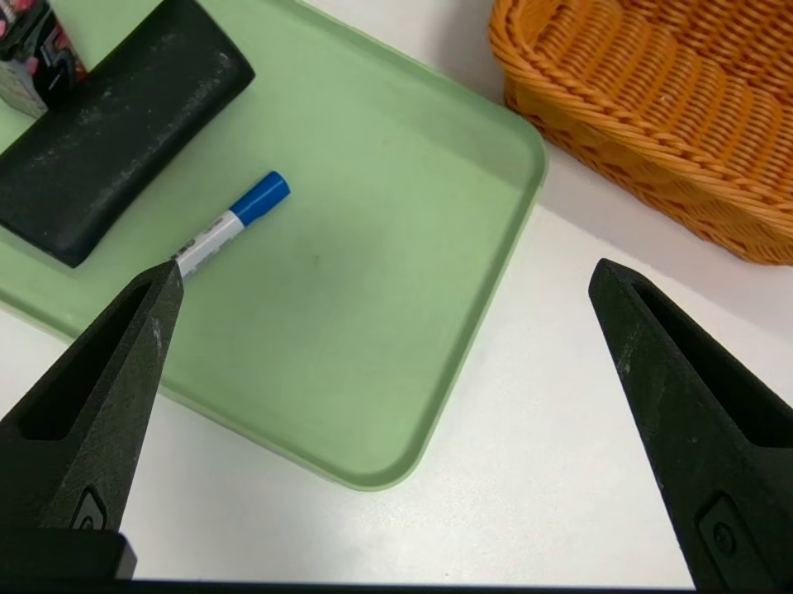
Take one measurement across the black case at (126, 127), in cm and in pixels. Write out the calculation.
Physical size ≈ 16.6 cm
Edge pixels: (15, 232), (225, 35)
Size in pixels = √((225 - 15)² + (232 - 35)²) = 288 px
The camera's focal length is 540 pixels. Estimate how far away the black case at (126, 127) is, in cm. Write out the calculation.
Depth = focal length · physical size / size in pixels = 540 · 16.6 / 288 = 31.1 cm
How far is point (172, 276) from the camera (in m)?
0.113
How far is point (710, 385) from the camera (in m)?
0.086
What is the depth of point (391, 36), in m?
0.381
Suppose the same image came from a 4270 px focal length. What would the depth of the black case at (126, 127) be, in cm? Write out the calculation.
Depth = focal length · physical size / size in pixels = 4270 · 16.6 / 288 = 246.1 cm
